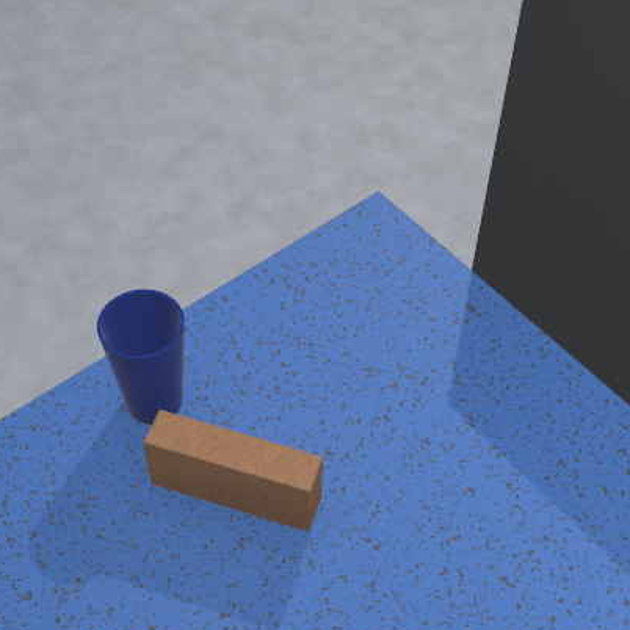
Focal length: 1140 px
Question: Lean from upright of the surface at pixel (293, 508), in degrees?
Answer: 0°

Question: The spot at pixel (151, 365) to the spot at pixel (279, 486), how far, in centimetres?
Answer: 14.0 cm

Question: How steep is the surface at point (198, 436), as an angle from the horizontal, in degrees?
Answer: 0°

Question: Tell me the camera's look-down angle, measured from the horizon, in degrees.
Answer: 52°

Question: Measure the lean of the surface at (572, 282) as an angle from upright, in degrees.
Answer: 0°

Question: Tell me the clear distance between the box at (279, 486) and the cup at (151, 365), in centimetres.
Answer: 2.3 cm

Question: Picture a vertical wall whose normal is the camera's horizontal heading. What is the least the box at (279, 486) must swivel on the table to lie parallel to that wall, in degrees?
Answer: 18°

